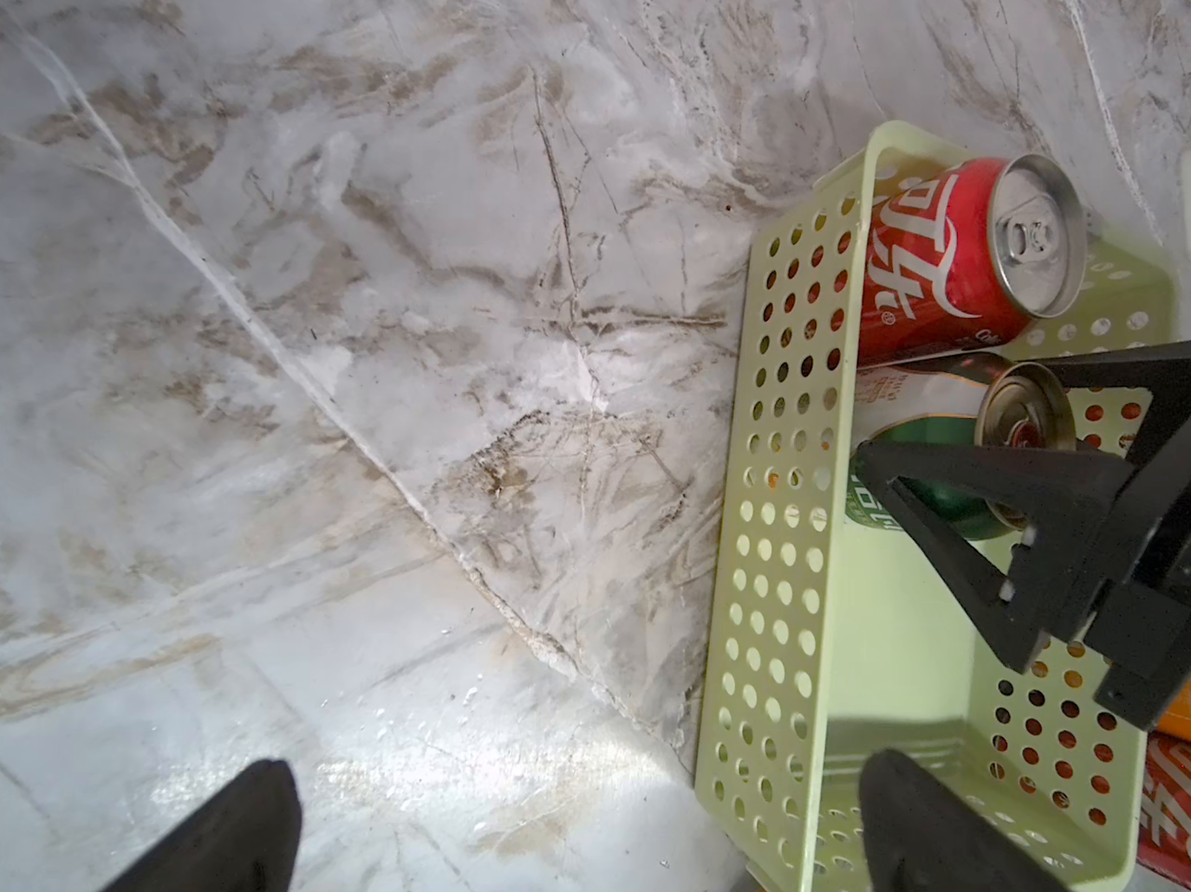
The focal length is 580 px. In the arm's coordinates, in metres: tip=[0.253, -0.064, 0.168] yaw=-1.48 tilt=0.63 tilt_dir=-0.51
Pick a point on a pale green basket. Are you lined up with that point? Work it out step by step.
Pale green basket: at (771, 544)
Where the gripper would land if lowered straight down: (432, 603)
Error right in the picture ≈ 0.130 m
Error up in the picture ≈ 0.020 m
Picture right, in the arm's axes = (cos(yaw), sin(yaw)) = (cos(-1.48), sin(-1.48)) = (0.091, -0.996)
Picture up, in the arm's axes = (-sin(yaw), cos(yaw)) = (0.996, 0.091)
Move = error right × picture right + error up × picture up = 0.130 × (0.091, -0.996) + 0.020 × (0.996, 0.091) = (0.032, -0.128) m
Goal = tip + move = (0.253, -0.064) + (0.032, -0.128) = (0.285, -0.192) m
Length of the move = √(0.032² + (-0.128)²) = 0.132 m
Lined up (within 0.02 m)? 0.132 ≥ 0.02, so no
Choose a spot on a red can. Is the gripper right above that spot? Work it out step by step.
Red can: at (943, 261)
Where the gripper would land if lowered straight down: (432, 603)
Error right in the picture ≈ 0.155 m
Error up in the picture ≈ 0.116 m
Picture right, in the arm's axes = (cos(yaw), sin(yaw)) = (cos(-1.48), sin(-1.48)) = (0.091, -0.996)
Picture up, in the arm's axes = (-sin(yaw), cos(yaw)) = (0.996, 0.091)
Move = error right × picture right + error up × picture up = 0.155 × (0.091, -0.996) + 0.116 × (0.996, 0.091) = (0.130, -0.144) m
Goal = tip + move = (0.253, -0.064) + (0.130, -0.144) = (0.383, -0.208) m
Length of the move = √(0.130² + (-0.144)²) = 0.194 m
Lined up (within 0.02 m)? 0.194 ≥ 0.02, so no
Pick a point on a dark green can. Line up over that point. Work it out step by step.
Dark green can: at (941, 432)
Where the gripper would land if lowered straight down: (432, 603)
Error right in the picture ≈ 0.158 m
Error up in the picture ≈ 0.061 m
Picture right, in the arm's axes = (cos(yaw), sin(yaw)) = (cos(-1.48), sin(-1.48)) = (0.091, -0.996)
Picture up, in the arm's axes = (-sin(yaw), cos(yaw)) = (0.996, 0.091)
Move = error right × picture right + error up × picture up = 0.158 × (0.091, -0.996) + 0.061 × (0.996, 0.091) = (0.075, -0.152) m
Goal = tip + move = (0.253, -0.064) + (0.075, -0.152) = (0.328, -0.216) m
Length of the move = √(0.075² + (-0.152)²) = 0.169 m
Lined up before the move (within 0.02 m)? 0.169 ≥ 0.02, so no
